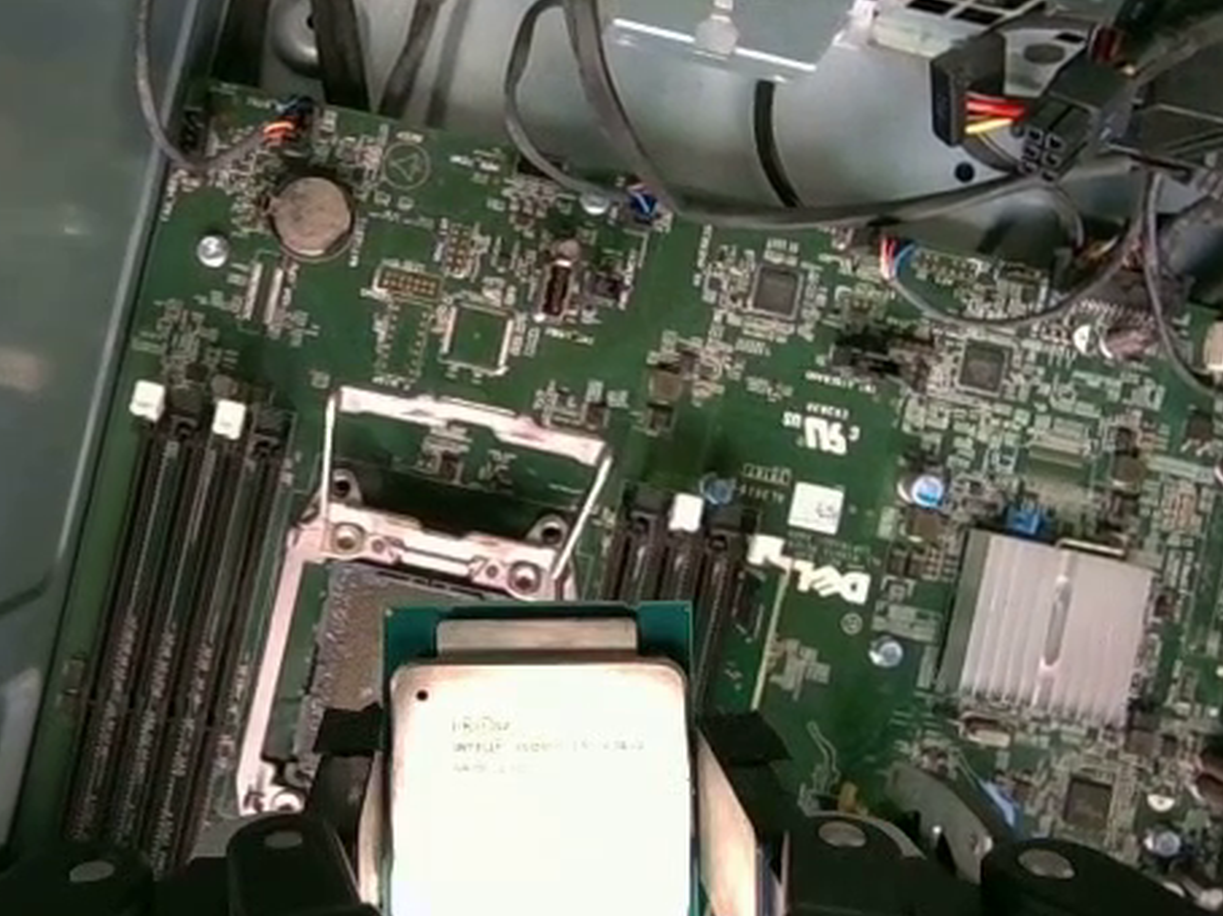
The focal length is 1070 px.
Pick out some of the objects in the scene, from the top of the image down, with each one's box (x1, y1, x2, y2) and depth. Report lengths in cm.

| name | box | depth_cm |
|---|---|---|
| black cable | [752, 81, 803, 210] | 28.7 |
| metal CPU socket bracket | [237, 388, 612, 814] | 27.3 |
| black RAM slot | [145, 410, 291, 873] | 27.3 |
| black RAM slot | [67, 415, 197, 841] | 27.5 |
| black RAM slot | [105, 434, 240, 846] | 27.4 |
| black RAM slot | [692, 528, 746, 703] | 27.6 |
| silver heatsink | [940, 531, 1153, 725] | 27.0 |
| black RAM slot | [657, 533, 703, 603] | 27.6 |

